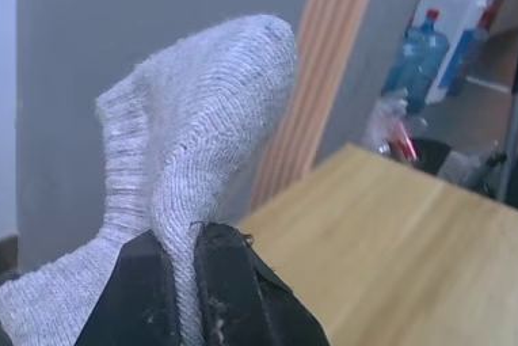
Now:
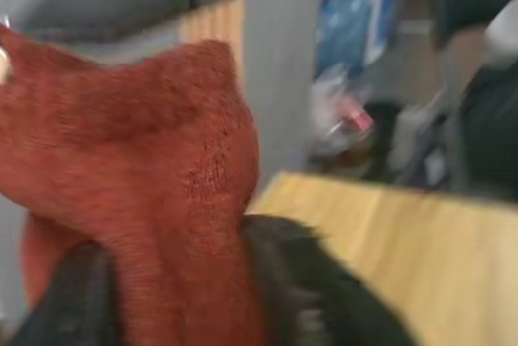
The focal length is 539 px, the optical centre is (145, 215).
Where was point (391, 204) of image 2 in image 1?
[452, 197]
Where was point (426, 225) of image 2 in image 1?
[482, 223]
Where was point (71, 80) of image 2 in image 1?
moved
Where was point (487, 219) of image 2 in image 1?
out of view
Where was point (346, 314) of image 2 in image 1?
on the gripper
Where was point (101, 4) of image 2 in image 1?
out of view
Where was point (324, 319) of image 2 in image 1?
on the gripper
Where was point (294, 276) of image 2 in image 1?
on the gripper
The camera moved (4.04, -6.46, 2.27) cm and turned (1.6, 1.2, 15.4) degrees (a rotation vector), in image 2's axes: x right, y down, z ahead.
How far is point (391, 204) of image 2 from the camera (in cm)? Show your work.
Same point in image 1: (452, 197)
Lens distortion: small
With the camera's turn undone = (452, 197) rotated by (-1.6, -1.2, -15.4) degrees = (423, 134)
Disparity in y = 134 − 204 = -70 px
Pixels from centre = 134 − 215 = -81 px
Depth = (focal length × move down − pixels from centre × move ahead) / disparity = (539 × (-6.46) − (-81) × 2.27) / (-70) = (-3481.94 − (-183.87)) / (-70) = -3298.07 / (-70) = 47.1 cm
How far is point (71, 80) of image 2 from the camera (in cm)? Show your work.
Same point in image 1: it moved, so can't triangulate
Depth ≈ 9.9 cm
